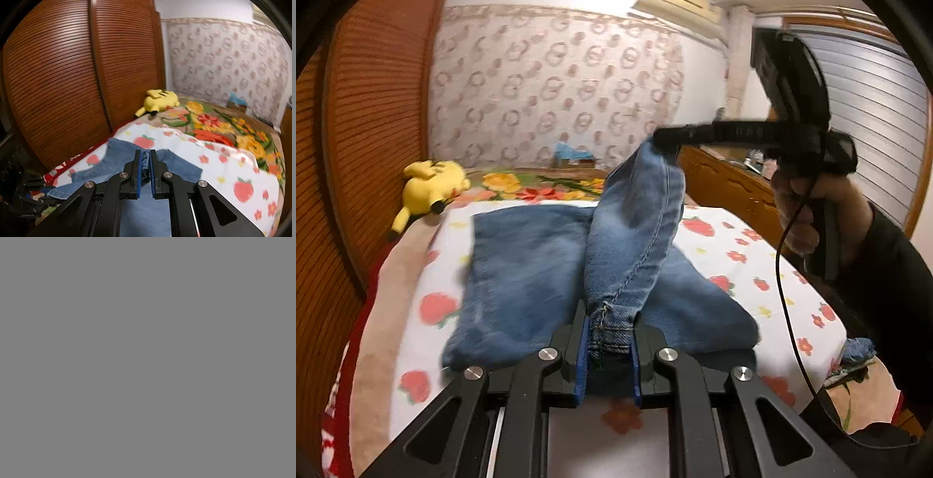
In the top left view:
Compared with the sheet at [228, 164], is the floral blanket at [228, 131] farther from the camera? yes
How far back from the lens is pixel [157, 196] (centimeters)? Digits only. 7.0
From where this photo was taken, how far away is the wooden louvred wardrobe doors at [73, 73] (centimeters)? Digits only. 55.7
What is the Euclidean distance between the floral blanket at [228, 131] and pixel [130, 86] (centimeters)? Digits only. 94.8
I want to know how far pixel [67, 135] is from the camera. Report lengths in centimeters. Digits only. 66.3
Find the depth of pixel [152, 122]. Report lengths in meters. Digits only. 0.959
